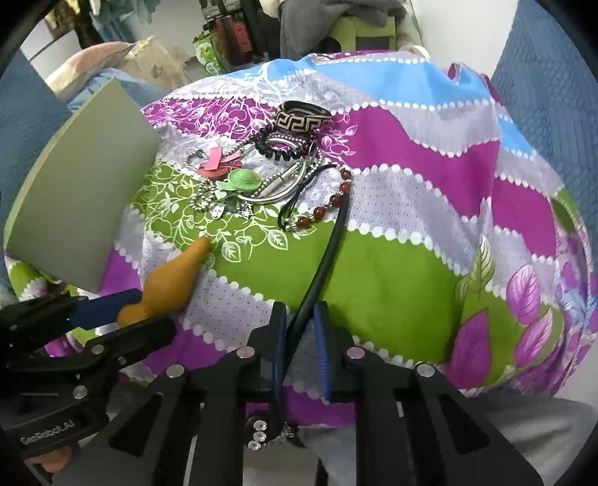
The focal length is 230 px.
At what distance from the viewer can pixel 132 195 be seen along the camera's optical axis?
0.571ft

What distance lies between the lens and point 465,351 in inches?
3.66

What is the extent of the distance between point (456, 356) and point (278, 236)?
5.15 inches

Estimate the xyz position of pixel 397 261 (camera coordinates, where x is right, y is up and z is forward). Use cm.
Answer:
(5.5, -0.7, 11.9)

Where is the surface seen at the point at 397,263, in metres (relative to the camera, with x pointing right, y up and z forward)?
(0.055, -0.007, 0.118)

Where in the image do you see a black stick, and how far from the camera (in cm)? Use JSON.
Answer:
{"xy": [329, 254], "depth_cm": 13.1}

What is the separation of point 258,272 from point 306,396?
0.253ft

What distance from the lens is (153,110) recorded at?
0.711 feet

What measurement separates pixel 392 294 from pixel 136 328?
132 millimetres

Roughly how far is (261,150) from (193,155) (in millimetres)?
68

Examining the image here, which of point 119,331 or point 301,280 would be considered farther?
point 301,280

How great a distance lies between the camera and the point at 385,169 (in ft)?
0.455

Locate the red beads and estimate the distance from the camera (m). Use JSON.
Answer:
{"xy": [321, 210], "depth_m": 0.144}

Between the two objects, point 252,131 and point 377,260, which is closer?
point 377,260

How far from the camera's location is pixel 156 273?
12.1cm

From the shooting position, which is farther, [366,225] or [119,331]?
[366,225]

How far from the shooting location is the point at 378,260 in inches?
4.87

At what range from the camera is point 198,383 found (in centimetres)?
6.2

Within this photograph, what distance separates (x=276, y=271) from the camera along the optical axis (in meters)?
0.135
